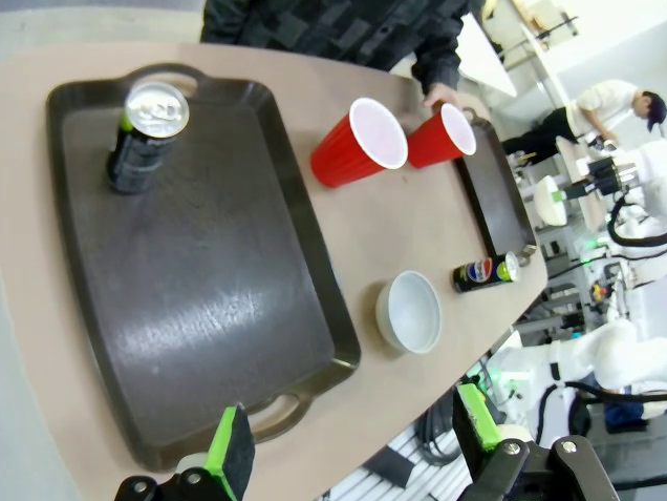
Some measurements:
Give me the range from the camera to the point at (86, 372). Use cm. -> Roughly 27 centimeters.
Give me the depth of the point at (541, 264). Use cm. -> Estimated at 101 centimeters.
So how far is the point at (86, 372) from the point at (600, 243) (cm)? -> Around 274 centimeters.
